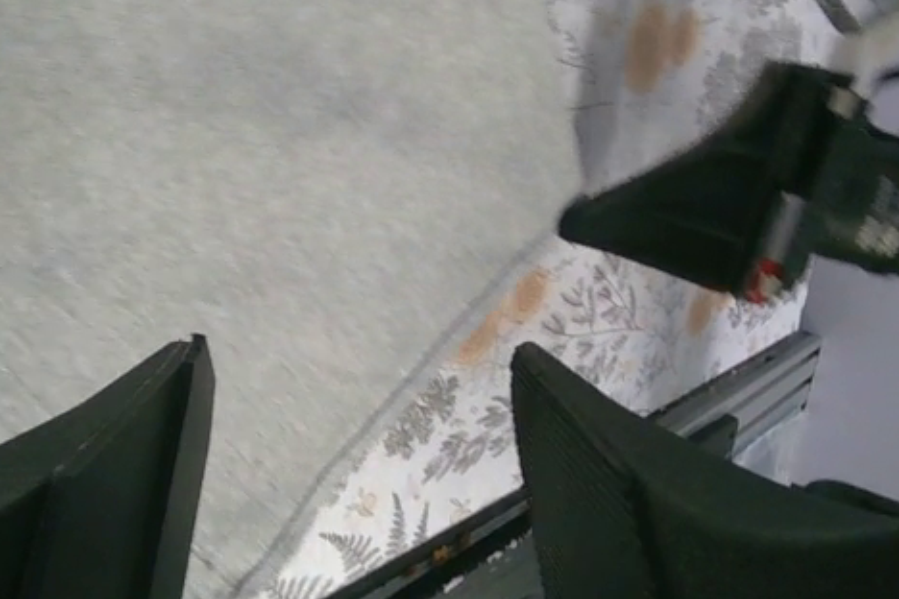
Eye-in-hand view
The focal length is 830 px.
- How far into the scene is the napkin located at x=127, y=66, counting from the camera, in inches? Reply in plain English.
- The distance between the camera and the napkin located at x=127, y=66 comes out to 8.9 in.
- What's the left-right separation from the fingertips to the napkin located at x=127, y=66, in inches? Reply in plain English.
- The TCP must translate sideways to align with the napkin located at x=127, y=66, by 2.5 in to the left.
